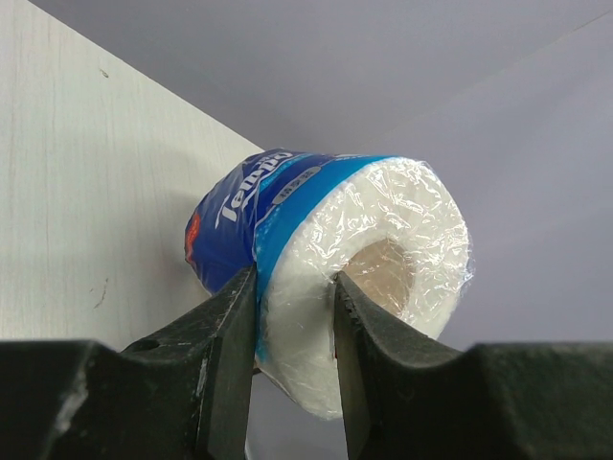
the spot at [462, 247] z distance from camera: 0.164 meters
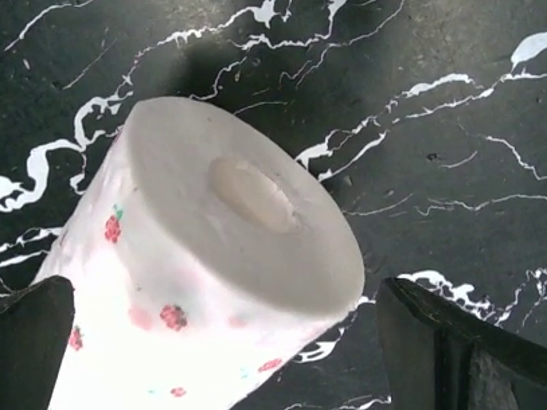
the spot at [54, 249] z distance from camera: 0.206 meters
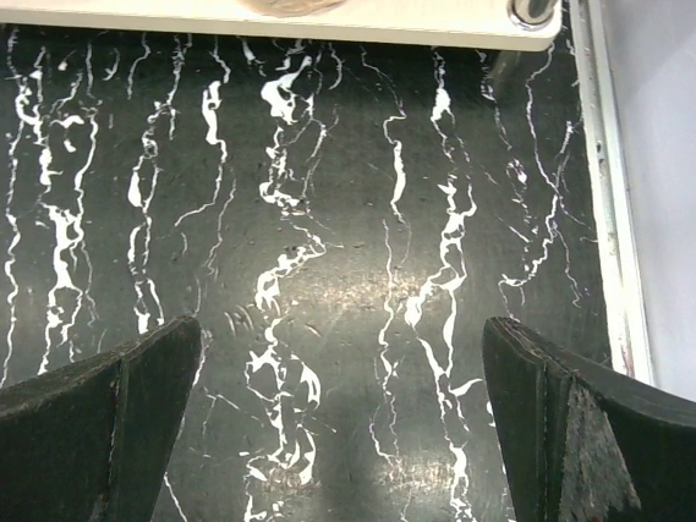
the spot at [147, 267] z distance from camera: 0.355 meters
